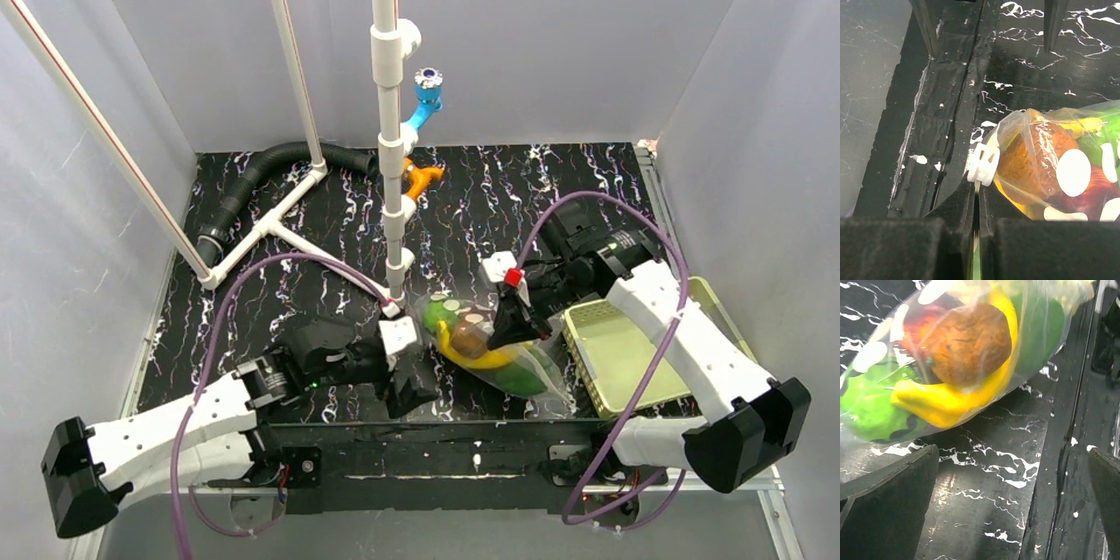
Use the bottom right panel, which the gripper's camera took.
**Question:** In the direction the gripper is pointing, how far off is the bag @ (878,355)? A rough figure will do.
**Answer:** 3 inches

